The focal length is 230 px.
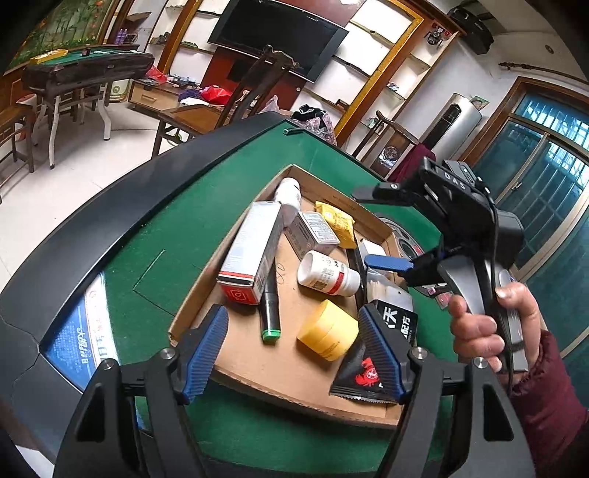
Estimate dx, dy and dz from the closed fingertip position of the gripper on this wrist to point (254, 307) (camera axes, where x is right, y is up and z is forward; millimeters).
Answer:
(-32, -15, 50)

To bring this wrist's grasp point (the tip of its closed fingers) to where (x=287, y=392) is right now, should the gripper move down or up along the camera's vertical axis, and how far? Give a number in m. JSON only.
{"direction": "down", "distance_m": 0.073}

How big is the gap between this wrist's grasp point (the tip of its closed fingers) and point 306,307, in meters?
0.08

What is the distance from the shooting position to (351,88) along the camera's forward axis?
1800mm

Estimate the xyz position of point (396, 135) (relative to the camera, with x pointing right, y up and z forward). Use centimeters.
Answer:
(66.0, 72.0, 121.8)

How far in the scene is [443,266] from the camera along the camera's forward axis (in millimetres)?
171

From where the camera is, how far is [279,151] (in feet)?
1.49

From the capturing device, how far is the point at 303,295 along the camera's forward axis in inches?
8.49

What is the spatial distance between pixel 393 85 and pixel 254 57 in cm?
140.0

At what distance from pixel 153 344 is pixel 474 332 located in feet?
0.78

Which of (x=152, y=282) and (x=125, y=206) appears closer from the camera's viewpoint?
(x=152, y=282)

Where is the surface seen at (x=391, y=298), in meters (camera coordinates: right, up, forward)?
(0.094, -0.049, 0.201)

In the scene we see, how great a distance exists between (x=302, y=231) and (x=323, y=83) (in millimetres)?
2278

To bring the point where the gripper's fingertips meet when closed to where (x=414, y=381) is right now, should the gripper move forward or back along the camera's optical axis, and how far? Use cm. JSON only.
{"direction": "back", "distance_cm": 7.0}

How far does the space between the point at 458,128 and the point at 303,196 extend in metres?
2.07

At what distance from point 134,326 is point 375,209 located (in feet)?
1.68

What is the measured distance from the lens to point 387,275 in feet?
0.86

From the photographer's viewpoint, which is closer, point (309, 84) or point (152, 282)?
point (152, 282)

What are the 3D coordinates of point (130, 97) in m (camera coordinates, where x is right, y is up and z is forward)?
(-1.805, 1.653, 1.590)

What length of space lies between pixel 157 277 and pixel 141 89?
2654 millimetres

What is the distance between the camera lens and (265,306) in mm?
172

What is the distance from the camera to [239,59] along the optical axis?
1689 millimetres

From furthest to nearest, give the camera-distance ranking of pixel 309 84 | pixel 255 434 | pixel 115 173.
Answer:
pixel 309 84, pixel 115 173, pixel 255 434

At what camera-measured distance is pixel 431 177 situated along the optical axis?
0.14 meters

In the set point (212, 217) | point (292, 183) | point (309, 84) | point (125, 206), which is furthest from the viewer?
point (309, 84)

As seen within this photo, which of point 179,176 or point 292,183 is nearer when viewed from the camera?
point 179,176

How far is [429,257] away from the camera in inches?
8.43
